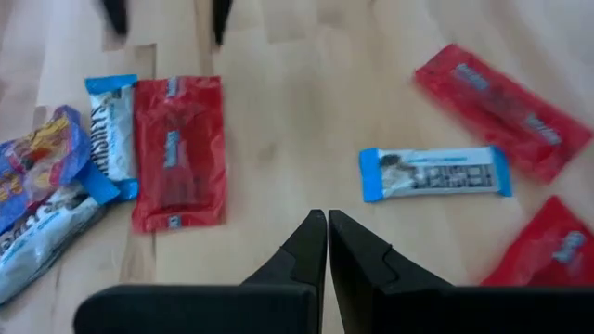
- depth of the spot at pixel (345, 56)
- 228 mm
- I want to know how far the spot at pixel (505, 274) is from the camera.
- 159 mm
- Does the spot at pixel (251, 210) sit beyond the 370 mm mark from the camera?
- nope
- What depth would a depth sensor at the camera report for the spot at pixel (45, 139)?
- 194 mm
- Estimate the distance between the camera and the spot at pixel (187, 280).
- 170 mm
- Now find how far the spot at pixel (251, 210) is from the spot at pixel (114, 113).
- 111 mm
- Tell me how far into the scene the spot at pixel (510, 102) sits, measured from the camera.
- 202 mm
